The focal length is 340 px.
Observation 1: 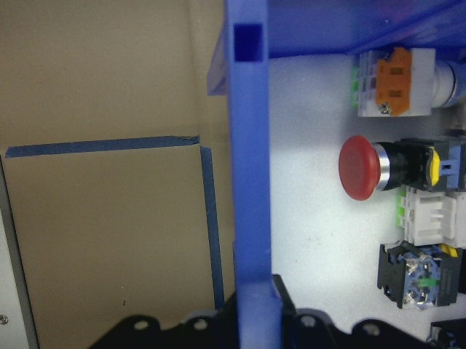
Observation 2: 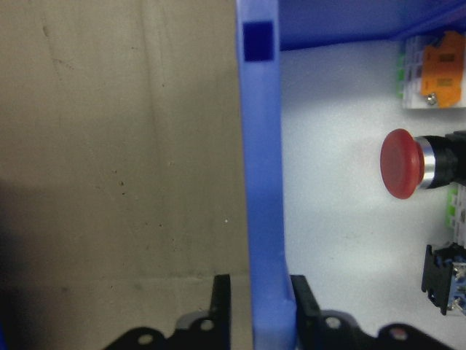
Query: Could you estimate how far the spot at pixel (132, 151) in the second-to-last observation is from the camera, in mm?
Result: 316 millimeters.
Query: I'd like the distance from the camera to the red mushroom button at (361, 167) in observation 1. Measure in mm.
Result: 270 millimeters.
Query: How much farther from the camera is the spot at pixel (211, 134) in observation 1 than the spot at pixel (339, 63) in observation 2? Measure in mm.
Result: 109 millimeters.
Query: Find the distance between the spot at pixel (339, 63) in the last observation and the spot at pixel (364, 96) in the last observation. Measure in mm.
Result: 26 millimeters.
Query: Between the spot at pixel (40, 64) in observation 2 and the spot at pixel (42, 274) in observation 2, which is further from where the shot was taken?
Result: The spot at pixel (42, 274) in observation 2.
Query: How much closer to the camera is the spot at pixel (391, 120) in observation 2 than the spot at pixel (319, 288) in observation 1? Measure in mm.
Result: 121 millimeters.
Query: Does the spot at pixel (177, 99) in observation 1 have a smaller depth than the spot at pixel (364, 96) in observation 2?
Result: Nope.
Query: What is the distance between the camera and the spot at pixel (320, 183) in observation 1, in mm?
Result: 308 millimeters.
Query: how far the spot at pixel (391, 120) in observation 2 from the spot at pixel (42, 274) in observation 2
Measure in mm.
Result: 277 millimeters.
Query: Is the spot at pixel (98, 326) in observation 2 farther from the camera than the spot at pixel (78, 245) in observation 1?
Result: Nope.
